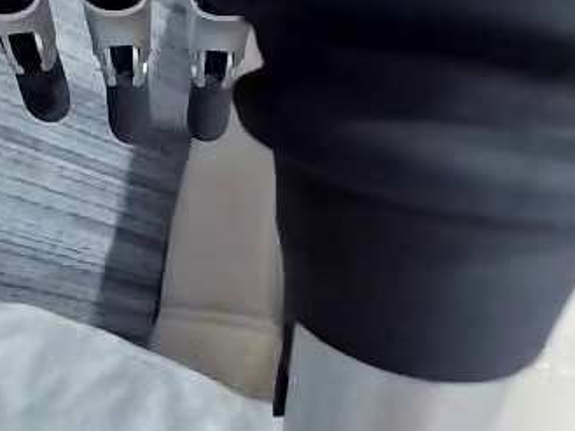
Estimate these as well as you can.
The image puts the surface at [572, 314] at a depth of 0.197 meters.
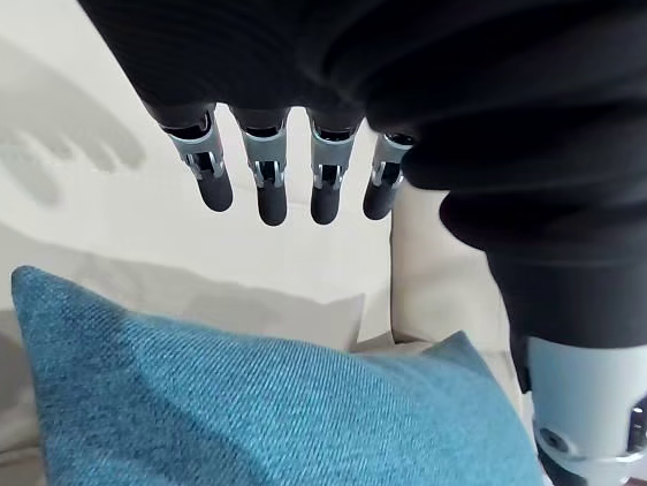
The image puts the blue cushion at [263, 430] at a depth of 0.116 meters.
